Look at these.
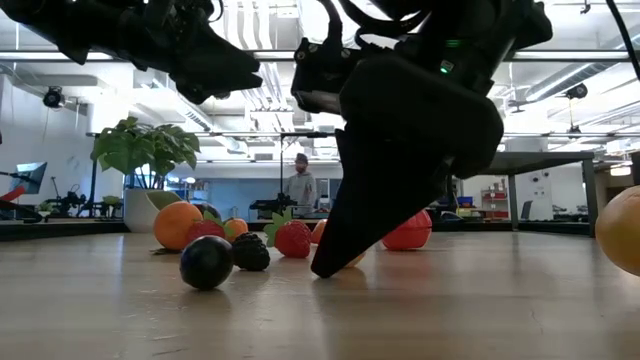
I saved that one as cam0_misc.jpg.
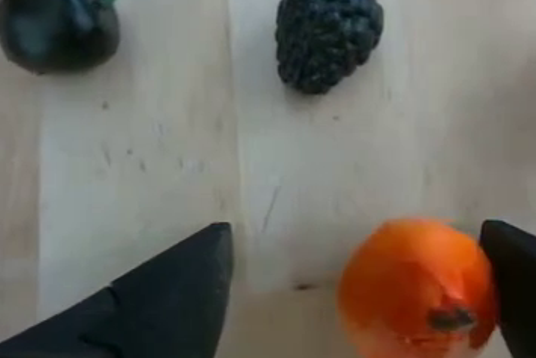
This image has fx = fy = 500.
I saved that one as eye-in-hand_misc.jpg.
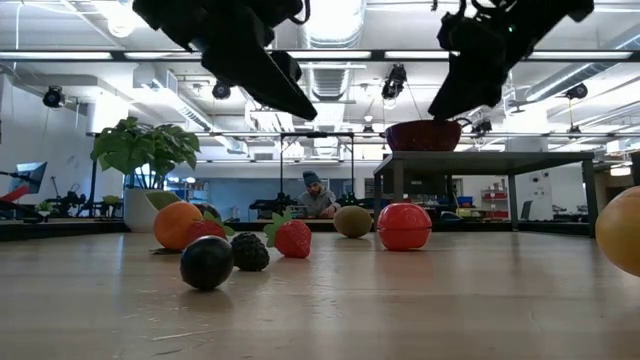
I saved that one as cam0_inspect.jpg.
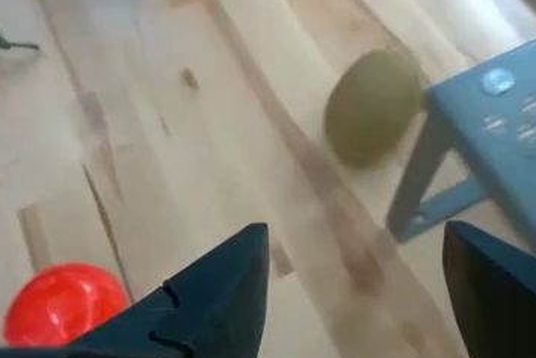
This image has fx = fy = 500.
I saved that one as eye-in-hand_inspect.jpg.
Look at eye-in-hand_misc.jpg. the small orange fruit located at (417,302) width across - 0.03 m
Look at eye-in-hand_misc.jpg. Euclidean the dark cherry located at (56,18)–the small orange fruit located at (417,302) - 0.09 m
